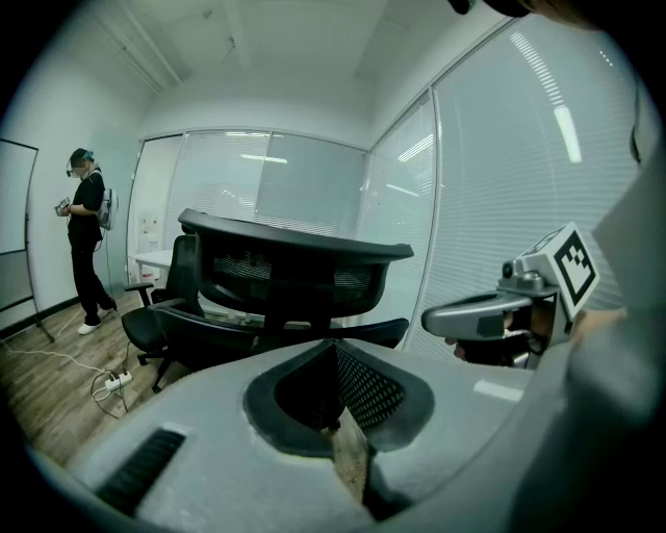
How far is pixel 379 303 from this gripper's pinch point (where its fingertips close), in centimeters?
126.0

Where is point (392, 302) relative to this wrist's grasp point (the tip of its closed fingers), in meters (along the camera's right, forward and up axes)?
(0.429, 1.001, -0.231)

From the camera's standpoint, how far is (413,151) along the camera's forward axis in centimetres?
99.1

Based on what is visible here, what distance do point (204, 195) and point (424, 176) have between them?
2.273 meters

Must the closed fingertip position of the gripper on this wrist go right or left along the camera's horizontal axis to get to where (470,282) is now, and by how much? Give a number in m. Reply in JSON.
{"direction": "right", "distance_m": 0.601}

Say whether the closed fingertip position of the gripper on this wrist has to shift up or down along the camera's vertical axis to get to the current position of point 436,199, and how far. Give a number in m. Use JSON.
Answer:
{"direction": "up", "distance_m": 0.437}

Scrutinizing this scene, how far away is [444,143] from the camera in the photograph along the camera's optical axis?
698 millimetres

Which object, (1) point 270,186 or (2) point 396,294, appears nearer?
(2) point 396,294

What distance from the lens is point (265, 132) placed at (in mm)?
1538

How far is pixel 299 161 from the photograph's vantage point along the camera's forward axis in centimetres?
169.2

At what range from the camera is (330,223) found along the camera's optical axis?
188.8 centimetres

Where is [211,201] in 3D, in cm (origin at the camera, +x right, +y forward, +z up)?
(-146.6, 153.7, 75.6)

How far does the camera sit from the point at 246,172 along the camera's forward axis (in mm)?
1579

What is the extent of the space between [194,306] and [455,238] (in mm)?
1735

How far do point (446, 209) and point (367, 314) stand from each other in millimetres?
1099

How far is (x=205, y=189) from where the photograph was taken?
149.4 centimetres

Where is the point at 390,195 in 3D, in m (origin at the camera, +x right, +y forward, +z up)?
(0.505, 1.291, 0.616)

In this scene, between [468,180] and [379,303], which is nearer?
[468,180]

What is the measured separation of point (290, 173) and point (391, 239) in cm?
140.8

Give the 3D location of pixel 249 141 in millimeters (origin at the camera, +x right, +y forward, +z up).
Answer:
(-1049, 1514, 1529)

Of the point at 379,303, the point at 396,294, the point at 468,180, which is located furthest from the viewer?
the point at 379,303

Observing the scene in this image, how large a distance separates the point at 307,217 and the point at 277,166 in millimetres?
732

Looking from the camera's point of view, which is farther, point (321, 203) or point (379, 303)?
point (321, 203)

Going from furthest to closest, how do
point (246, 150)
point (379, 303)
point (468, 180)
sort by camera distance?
1. point (246, 150)
2. point (379, 303)
3. point (468, 180)

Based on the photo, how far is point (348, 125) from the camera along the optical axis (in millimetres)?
1732

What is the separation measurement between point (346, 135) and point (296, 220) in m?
1.336

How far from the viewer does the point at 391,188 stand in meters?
1.276
